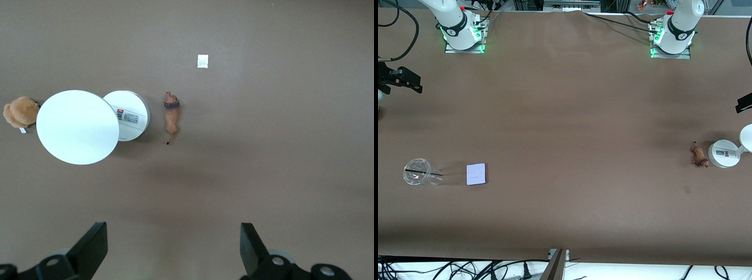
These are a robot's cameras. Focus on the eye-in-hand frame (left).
If you measured from the camera, how much farther would the plush seen at (19, 110) be than the disc seen at (77, 126), in meters? -> 0.173 m
If you measured from the camera, how much farther would the spot at (186, 258) be than the spot at (93, 42), in meters? -> 0.125 m
How far is the stand seen at (129, 115) to the lion seen at (172, 116), in meters? -> 0.105 m
